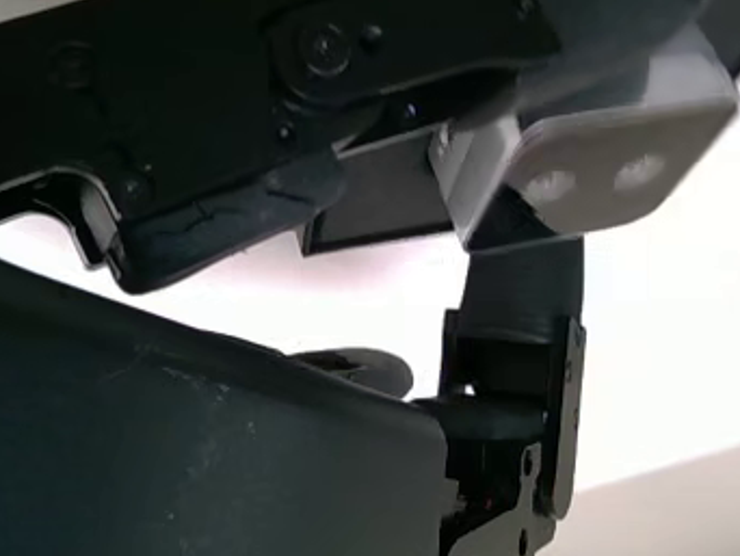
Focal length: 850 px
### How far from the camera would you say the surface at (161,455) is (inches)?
around 2.6 inches

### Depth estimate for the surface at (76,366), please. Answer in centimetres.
around 6.2 centimetres

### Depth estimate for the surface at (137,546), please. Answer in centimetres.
around 6.7 centimetres

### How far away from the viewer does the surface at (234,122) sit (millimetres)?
around 84 millimetres

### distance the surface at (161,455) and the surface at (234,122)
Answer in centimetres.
around 3.4 centimetres

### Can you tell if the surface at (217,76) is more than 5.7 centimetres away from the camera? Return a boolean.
true

